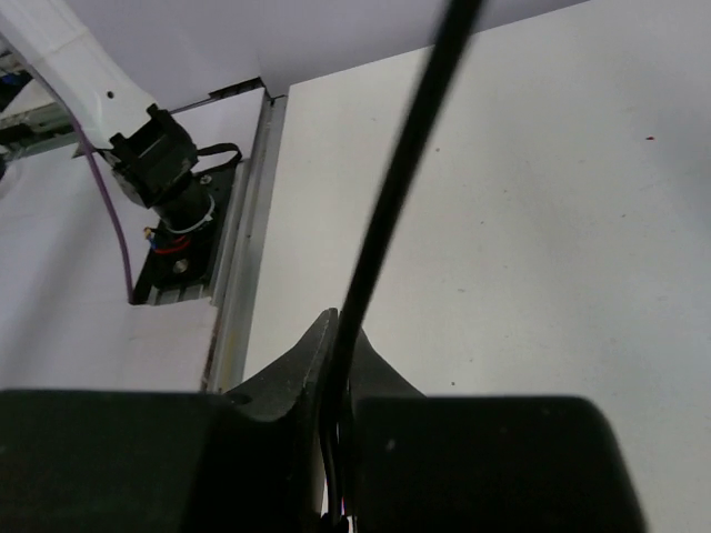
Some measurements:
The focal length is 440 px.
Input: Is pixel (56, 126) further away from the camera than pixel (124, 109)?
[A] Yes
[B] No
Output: [A] Yes
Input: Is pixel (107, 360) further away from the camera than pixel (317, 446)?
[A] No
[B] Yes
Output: [B] Yes
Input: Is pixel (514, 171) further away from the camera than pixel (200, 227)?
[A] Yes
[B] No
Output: [B] No
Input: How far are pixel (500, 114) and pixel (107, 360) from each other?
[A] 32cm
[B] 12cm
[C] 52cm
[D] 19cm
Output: [C] 52cm
